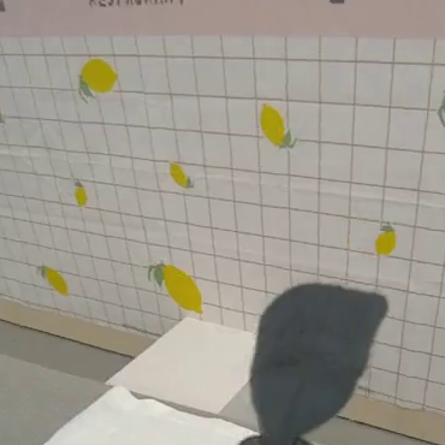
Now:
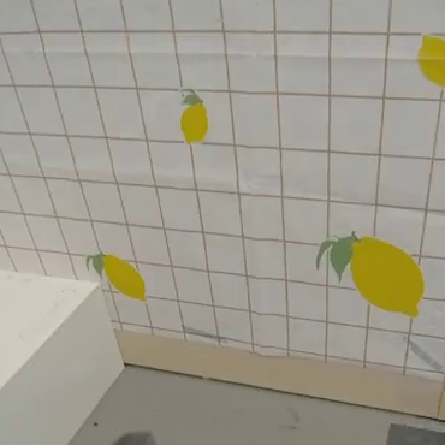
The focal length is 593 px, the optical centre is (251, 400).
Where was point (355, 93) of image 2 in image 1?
out of view
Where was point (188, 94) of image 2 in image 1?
[385, 225]
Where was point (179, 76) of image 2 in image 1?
[381, 213]
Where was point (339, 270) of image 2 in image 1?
out of view
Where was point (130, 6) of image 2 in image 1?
[357, 168]
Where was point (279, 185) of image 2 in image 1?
[439, 290]
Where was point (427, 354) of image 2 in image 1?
out of view
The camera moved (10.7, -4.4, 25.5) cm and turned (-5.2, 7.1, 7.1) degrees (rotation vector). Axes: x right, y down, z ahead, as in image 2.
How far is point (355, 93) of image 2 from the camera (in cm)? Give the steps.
Match in image 1: out of view, so can't triangulate
Estimated depth ≈ 49.9 cm
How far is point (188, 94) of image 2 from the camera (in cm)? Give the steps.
Match in image 1: (385, 225)
Lens distortion: small
Corrected for the turn = (385, 225) rotated by (5.2, -7.1, -7.1) degrees = (287, 157)
Shift in x = 287 - 188 = 99 px
Pixels from centre = 287 - 251 = 36 px
Depth = (focal length * move right - pixels from centre * move ahead) / shift = (593 * 10.7 - 36 * 25.5) / 99 = (6345.1 - 918) / 99 = 5427.1 / 99 = 54.8 cm
